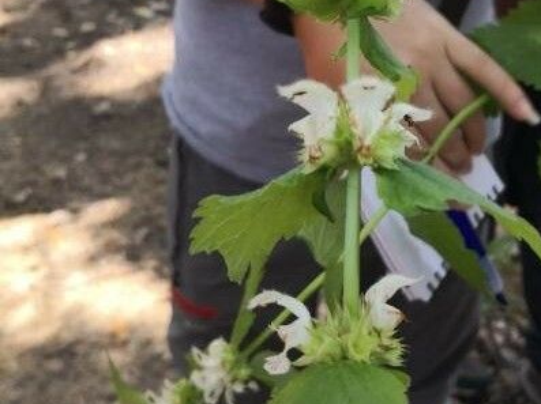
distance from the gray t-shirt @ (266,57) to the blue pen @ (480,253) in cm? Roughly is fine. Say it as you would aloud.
thirty-three centimetres

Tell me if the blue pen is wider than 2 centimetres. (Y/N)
N

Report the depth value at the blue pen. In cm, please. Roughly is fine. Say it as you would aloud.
one hundred thirty-four centimetres

